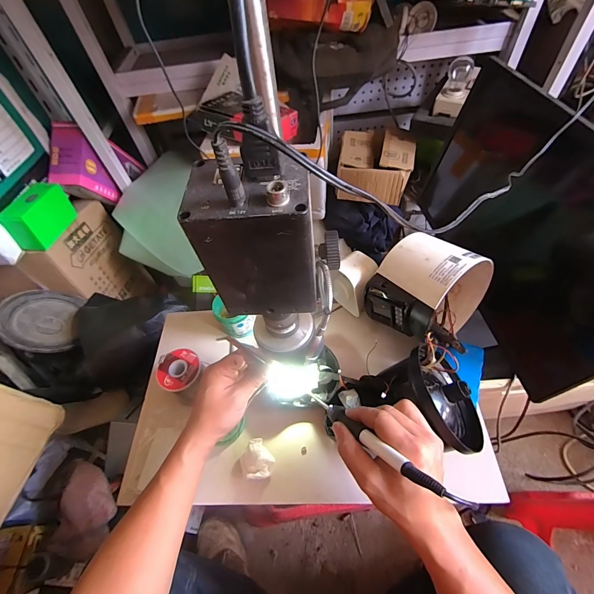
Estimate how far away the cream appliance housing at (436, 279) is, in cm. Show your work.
Opposite edges: (377, 269), (475, 311)
Physical span ≈ 15.6 cm
Apparent span = √((475 - 377)² + (311 - 269)²) = 107 px
Focal length ≈ 310 px
Depth = focal length × physical span / apparent span = 310 × 15.6 / 107 = 45.2 cm
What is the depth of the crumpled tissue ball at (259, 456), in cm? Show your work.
Opposite edges: (257, 438), (257, 480)
Physical span ≈ 5.6 cm
Apparent span = 480 - 438 = 42 px
Depth = focal length × physical span / apparent span = 310 × 5.6 / 42 = 41.3 cm
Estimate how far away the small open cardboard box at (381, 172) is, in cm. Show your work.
Opposite edges: (337, 167), (413, 167)
Physical span ≈ 23.1 cm
Apparent span = 413 - 337 = 76 px
Depth = focal length × physical span / apparent span = 310 × 23.1 / 76 = 94.2 cm
